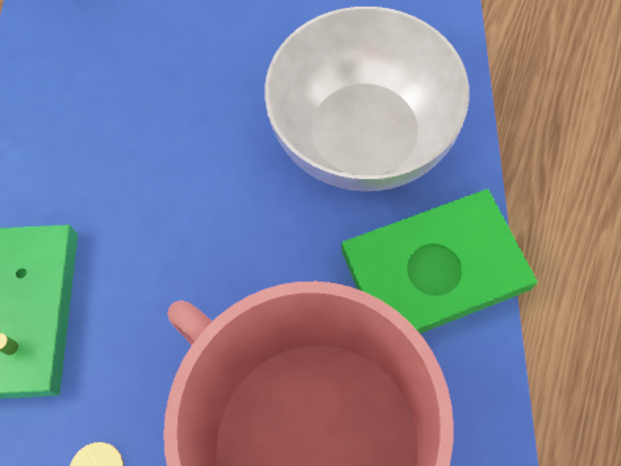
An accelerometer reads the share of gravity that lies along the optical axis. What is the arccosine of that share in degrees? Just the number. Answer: 22
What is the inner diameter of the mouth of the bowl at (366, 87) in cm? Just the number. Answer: 10
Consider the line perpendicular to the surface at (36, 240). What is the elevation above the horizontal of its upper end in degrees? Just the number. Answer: 90
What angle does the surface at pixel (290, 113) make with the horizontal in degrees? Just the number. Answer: 53
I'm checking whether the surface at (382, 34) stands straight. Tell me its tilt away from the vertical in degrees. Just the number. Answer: 18
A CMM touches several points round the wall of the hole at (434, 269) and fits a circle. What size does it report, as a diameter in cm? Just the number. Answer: 3
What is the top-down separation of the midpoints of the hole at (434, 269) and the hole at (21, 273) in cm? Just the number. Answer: 20
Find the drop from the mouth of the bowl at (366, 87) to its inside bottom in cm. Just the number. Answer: 4
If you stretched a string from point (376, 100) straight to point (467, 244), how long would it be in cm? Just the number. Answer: 10
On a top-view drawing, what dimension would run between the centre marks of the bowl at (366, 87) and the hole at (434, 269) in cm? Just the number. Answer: 9
